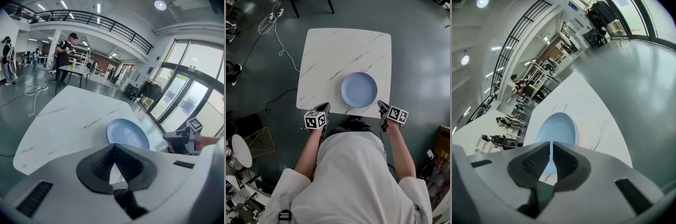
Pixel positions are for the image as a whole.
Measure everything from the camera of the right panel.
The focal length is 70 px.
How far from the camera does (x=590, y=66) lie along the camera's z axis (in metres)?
1.805

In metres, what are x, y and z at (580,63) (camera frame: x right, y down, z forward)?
(0.727, -1.980, 2.419)

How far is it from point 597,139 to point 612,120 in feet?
0.242

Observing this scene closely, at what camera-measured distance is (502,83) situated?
10.287 ft

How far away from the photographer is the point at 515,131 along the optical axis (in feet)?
10.693

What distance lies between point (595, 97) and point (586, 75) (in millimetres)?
1880

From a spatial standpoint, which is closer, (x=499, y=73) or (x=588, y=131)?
(x=588, y=131)

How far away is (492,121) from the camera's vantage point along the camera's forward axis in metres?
2.367

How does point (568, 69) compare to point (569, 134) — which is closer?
point (569, 134)

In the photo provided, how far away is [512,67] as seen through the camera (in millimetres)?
2644

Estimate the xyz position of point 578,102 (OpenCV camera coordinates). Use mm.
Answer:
(71, -44, 327)

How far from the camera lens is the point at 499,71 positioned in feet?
9.021

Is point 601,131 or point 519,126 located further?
point 519,126

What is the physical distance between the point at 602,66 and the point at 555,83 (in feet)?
7.170

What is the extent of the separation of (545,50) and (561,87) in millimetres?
6305

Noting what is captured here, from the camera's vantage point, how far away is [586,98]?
30.2 centimetres

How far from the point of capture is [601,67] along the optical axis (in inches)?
57.11
